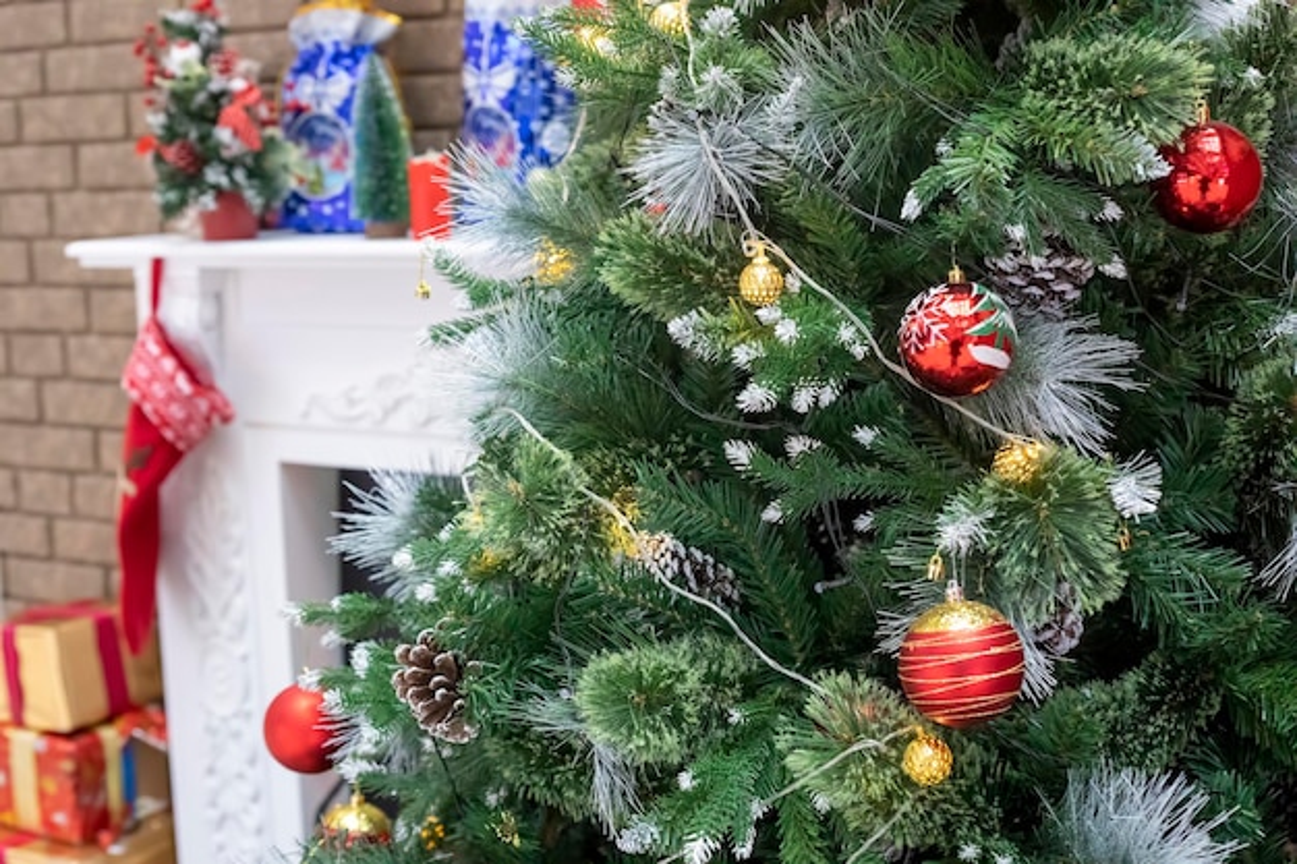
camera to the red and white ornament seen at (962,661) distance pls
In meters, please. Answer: 1.13 m.
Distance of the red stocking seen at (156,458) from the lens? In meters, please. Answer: 2.31 m.
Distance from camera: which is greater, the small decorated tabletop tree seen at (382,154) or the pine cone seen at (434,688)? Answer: The small decorated tabletop tree.
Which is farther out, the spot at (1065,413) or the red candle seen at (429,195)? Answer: The red candle seen at (429,195).
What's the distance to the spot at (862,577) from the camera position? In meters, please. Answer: 1.28 m.
